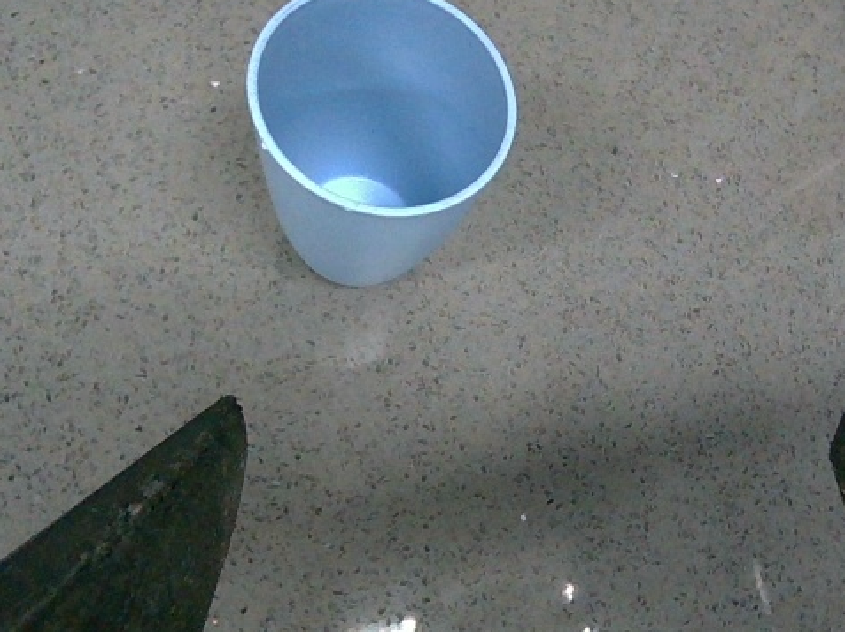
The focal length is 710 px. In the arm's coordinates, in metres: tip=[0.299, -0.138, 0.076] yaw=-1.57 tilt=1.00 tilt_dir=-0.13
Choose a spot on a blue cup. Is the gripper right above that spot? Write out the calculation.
Blue cup: at (378, 92)
Spot straight below the gripper: (390, 562)
Error right in the image ≈ -0.023 m
Error up in the image ≈ 0.154 m
Image right, in the arm's axes = (cos(yaw), sin(yaw)) = (cos(-1.57), sin(-1.57)) = (0.001, -1.000)
Image up, in the arm's axes = (-sin(yaw), cos(yaw)) = (1.000, 0.001)
Move = error right × image right + error up × image up = -0.023 × (0.001, -1.000) + 0.154 × (1.000, 0.001) = (0.154, 0.023) m
New position = tip + move = (0.299, -0.138) + (0.154, 0.023) = (0.453, -0.115) m
Length of the move = √(0.154² + 0.023²) = 0.156 m
Lined up (within 0.02 m)? 0.156 ≥ 0.02, so no
